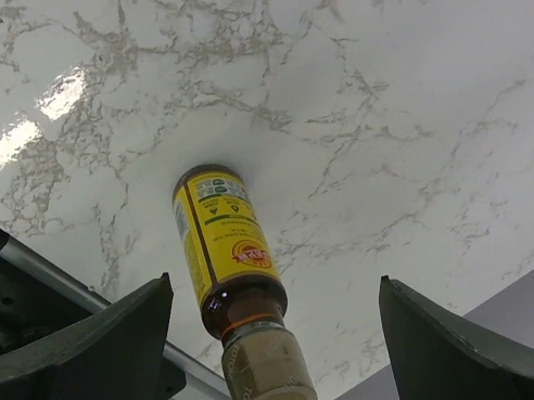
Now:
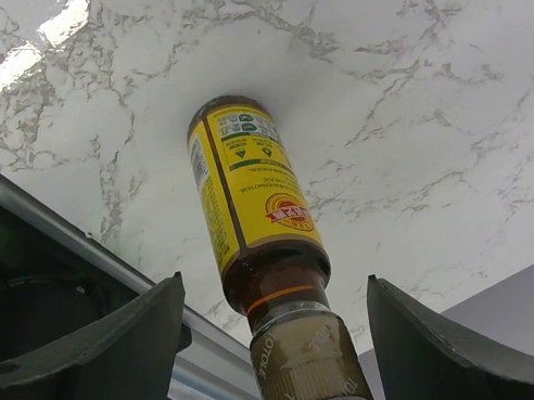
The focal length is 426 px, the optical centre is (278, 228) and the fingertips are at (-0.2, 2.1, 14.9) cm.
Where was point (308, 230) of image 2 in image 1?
[267, 267]
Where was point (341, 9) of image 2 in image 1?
[290, 92]
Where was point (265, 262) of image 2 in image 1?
[232, 292]
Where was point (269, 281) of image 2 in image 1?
[236, 308]
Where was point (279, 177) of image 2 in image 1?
[244, 227]
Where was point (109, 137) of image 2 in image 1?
[107, 203]
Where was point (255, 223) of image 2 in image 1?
[224, 264]
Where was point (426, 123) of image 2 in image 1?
[375, 175]
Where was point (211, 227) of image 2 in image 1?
[191, 271]
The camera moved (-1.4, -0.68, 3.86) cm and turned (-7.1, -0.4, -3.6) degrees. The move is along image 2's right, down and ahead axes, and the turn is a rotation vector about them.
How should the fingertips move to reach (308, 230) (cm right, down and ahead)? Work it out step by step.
Same point in image 1: (267, 267)
Lens distortion: small
Without the rotation = (267, 267) rotated by (7.1, 0.4, 3.6) degrees = (269, 213)
Disparity in x = 269 − 308 = -39 px
Pixels from centre = 269 − 278 = -9 px
Depth = (focal length × move right − pixels from centre × move ahead) / disparity = (426 × (-1.4) − (-9) × 3.86) / (-39) = (-596.4 − (-34.74)) / (-39) = -561.66 / (-39) = 14.4 cm
Right of the camera = (x − centre x) × depth / focal length = (308 − 278) × 14.4 / 426 = 1.0 cm
Down from the camera = (y − centre y) × depth / focal length = (230 − 228) × 14.4 / 426 = 0.1 cm
From the fingertips = (right, down, depth) − fingertips = (1.0, 0.1, 14.4) − (-0.2, 2.1, 14.9) = (1.2, -2.0, -0.5) cm
Between the fingers? maybe
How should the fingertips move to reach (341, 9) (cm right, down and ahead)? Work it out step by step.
Same point in image 1: (290, 92)
Lens distortion: small
Without the rotation = (290, 92) rotated by (7.1, 0.4, 3.6) degrees = (304, 32)
Disparity in x = 304 − 341 = -37 px
Pixels from centre = 304 − 278 = 26 px
Depth = (focal length × move right − pixels from centre × move ahead) / disparity = (426 × (-1.4) − 26 × 3.86) / (-37) = (-596.4 − 100.36) / (-37) = -696.76 / (-37) = 18.8 cm
Right of the camera = (x − centre x) × depth / focal length = (341 − 278) × 18.8 / 426 = 2.8 cm
Down from the camera = (y − centre y) × depth / focal length = (9 − 228) × 18.8 / 426 = -9.7 cm
From the fingertips = (right, down, depth) − fingertips = (2.8, -9.7, 18.8) − (-0.2, 2.1, 14.9) = (3.0, -11.8, 3.9) cm
Between the fingers? no
